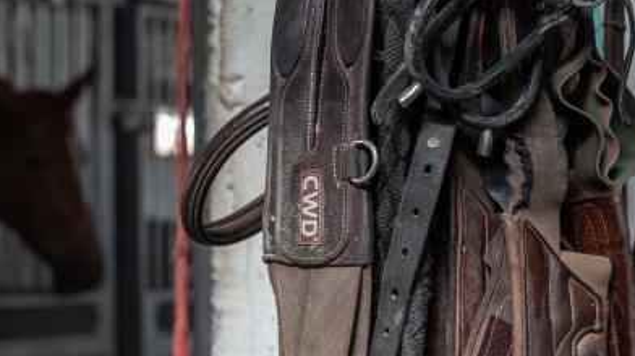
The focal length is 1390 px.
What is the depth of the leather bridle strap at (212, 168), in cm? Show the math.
Endpoints: (266, 94), (196, 244)
Physical size ≈ 13.2 cm
Size in pixels = √((266 - 196)² + (244 - 94)²) = 166 px
Distance = focal length · physical size / size in pixels = 1390 · 13.2 / 166 = 110.5 cm
